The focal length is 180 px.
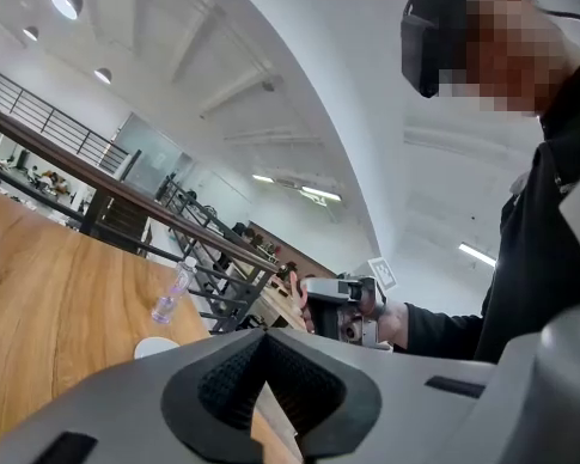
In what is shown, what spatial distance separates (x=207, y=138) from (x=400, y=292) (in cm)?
686.2

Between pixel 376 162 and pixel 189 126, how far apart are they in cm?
561.0

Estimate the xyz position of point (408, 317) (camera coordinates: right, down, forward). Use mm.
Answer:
(202, 140, 263)

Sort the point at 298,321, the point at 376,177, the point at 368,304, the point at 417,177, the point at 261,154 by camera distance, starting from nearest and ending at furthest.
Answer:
the point at 368,304 → the point at 298,321 → the point at 376,177 → the point at 417,177 → the point at 261,154

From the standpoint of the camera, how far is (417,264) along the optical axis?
342.9 centimetres

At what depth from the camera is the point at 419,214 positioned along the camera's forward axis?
325.8cm

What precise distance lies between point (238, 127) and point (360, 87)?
431.7 cm

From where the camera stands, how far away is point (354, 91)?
4.129ft

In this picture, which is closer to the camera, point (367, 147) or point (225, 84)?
point (367, 147)

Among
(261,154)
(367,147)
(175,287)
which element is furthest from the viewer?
(261,154)

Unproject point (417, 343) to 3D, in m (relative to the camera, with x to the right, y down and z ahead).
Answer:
(0.217, 0.180, 0.241)

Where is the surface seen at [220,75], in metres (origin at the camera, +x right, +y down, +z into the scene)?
(-1.362, -3.366, 2.995)

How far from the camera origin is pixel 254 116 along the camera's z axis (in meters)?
3.840

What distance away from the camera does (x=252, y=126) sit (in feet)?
13.933

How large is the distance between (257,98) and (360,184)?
9.875 feet

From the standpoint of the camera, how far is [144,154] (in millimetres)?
4509

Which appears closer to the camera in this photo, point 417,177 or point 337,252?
point 417,177

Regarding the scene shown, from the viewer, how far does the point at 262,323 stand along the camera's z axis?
2106 mm

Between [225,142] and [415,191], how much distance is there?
5.698 metres

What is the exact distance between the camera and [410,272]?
3.442m

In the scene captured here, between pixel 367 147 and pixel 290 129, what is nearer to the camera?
pixel 367 147

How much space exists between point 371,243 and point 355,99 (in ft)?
7.232

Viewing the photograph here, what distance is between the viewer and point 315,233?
16.803ft
